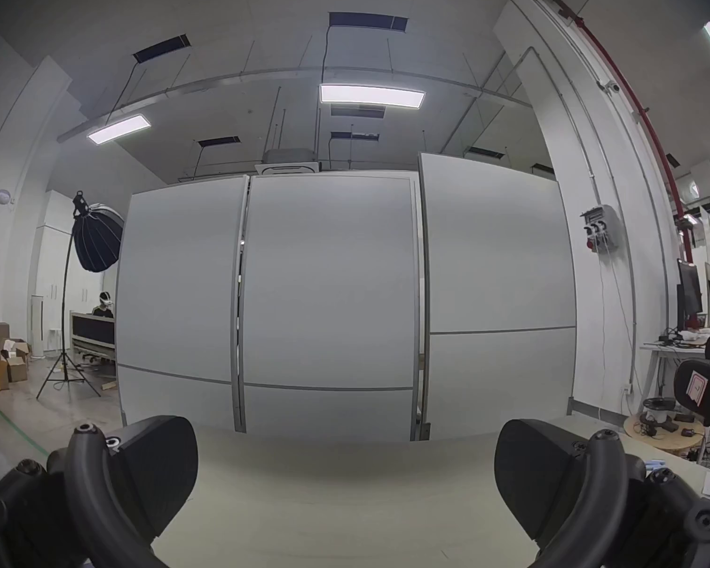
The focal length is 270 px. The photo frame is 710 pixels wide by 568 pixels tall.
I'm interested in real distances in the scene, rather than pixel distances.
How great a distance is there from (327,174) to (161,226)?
1.126m

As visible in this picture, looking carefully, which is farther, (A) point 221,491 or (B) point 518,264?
(B) point 518,264

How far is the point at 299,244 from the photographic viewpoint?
144.7cm

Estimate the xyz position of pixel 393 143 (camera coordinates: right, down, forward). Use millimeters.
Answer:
(1066, -3842, 6607)

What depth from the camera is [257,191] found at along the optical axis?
147.8 cm

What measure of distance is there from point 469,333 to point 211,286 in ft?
4.886

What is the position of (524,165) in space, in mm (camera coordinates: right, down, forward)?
(5216, -3677, 6684)

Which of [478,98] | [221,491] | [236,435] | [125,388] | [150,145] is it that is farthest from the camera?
[150,145]

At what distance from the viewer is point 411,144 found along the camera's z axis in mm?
6611

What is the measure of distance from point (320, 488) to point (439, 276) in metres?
1.182

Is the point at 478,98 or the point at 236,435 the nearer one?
the point at 236,435

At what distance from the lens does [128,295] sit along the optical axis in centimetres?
134.8

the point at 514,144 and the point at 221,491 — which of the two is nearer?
the point at 221,491

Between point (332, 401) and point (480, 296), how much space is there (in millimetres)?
1025

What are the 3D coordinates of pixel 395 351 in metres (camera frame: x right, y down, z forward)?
(0.219, 0.362, 1.393)

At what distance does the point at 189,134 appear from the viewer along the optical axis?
5.423 m

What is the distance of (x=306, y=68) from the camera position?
9.864 feet

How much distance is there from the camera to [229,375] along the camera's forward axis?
4.350 ft

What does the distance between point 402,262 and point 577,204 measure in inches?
84.09

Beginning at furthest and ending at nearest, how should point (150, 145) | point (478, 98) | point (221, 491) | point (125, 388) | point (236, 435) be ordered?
point (150, 145)
point (478, 98)
point (125, 388)
point (236, 435)
point (221, 491)

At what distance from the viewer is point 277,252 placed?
1436 millimetres

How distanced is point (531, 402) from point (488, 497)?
1.141m

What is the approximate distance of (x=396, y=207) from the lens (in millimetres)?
1495
